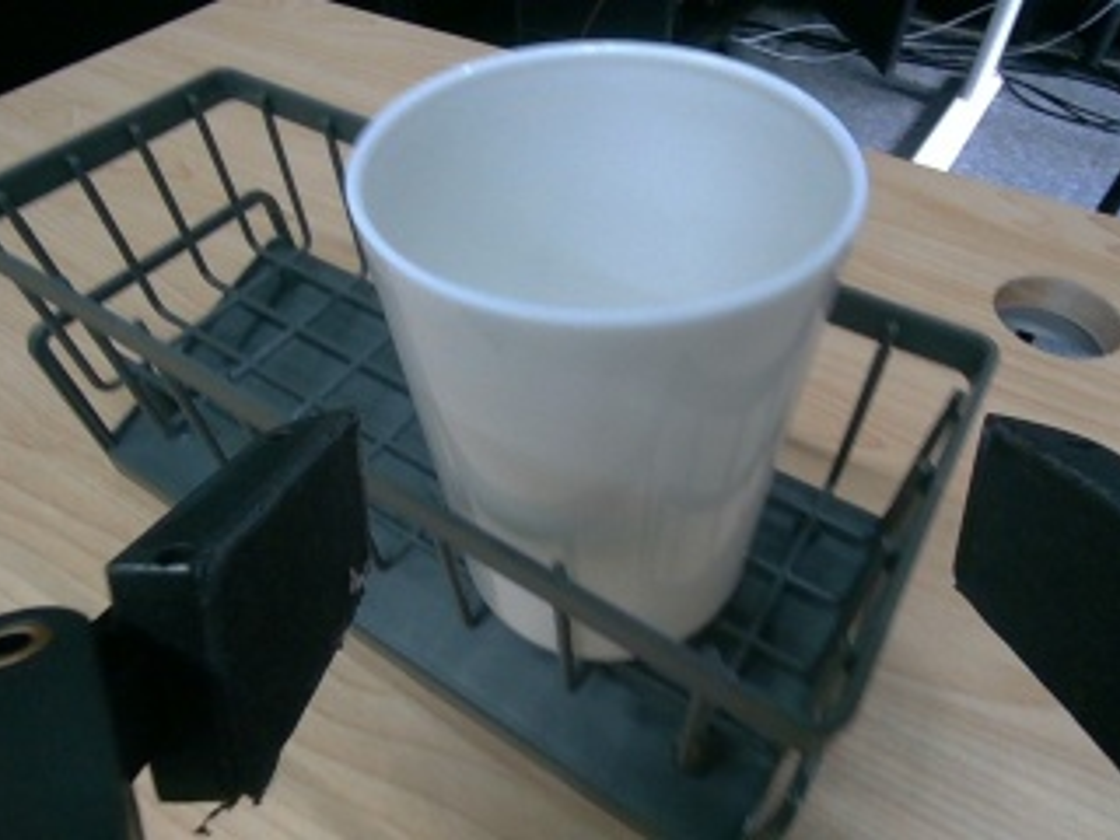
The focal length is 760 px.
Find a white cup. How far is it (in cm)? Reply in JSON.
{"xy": [607, 187], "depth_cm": 14.2}
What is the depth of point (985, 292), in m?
0.313
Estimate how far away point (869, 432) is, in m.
0.266
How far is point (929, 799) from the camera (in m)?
0.189
